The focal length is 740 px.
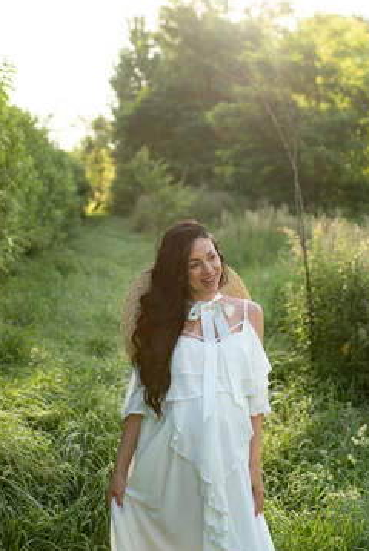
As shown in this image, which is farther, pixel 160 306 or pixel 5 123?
pixel 5 123

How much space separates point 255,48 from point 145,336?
21.0m

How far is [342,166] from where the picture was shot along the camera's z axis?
17.7m

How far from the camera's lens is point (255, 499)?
2.92 metres

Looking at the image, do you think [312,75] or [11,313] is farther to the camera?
[312,75]

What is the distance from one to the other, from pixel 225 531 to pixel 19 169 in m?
6.61

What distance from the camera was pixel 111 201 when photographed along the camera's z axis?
29.3 metres

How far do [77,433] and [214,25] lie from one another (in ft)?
75.7

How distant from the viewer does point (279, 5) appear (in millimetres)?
25481

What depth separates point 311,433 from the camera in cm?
513

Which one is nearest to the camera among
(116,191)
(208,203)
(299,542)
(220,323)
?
(220,323)

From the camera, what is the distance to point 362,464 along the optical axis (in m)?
4.58

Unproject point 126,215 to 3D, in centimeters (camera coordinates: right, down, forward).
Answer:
(-219, -228, 2826)

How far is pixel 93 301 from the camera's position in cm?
1004

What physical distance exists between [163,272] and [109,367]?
11.0ft

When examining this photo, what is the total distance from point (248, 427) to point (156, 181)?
16411mm

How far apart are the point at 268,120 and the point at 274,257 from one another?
23.4 ft

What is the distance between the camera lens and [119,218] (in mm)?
27456

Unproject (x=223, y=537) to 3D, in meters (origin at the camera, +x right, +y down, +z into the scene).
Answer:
(0.15, 0.98, 2.76)

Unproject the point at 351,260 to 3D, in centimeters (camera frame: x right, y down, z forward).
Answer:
(152, -14, 671)

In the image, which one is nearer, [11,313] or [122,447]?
[122,447]

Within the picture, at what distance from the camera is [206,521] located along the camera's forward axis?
2.75m

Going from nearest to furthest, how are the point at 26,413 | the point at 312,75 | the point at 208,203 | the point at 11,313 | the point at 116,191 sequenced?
the point at 26,413 → the point at 11,313 → the point at 312,75 → the point at 208,203 → the point at 116,191
